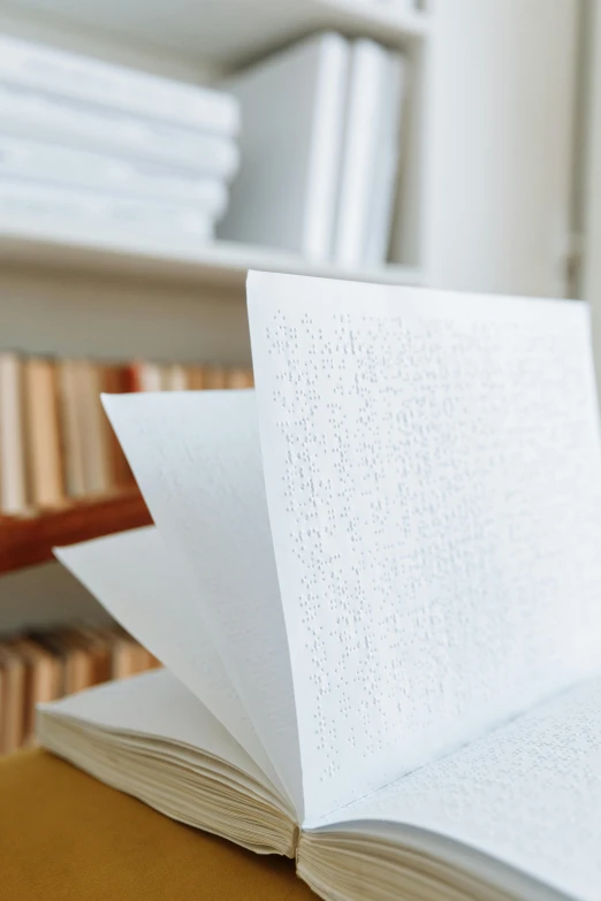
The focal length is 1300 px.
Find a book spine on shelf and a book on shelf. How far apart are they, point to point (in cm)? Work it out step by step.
Book spine on shelf: pixel (326, 150), depth ≈ 152.8 cm
Book on shelf: pixel (319, 151), depth ≈ 152.1 cm
Difference in the image plane ≈ 0.9 cm
Depth difference = 152.8 - 152.1 = 0.7 cm
Distance = sqrt(difference in the image plane^2 + depth difference^2) = sqrt(0.9^2 + 0.7^2) = 1.1 cm
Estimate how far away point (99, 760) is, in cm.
91.6
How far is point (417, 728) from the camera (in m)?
0.839
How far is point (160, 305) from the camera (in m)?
1.665
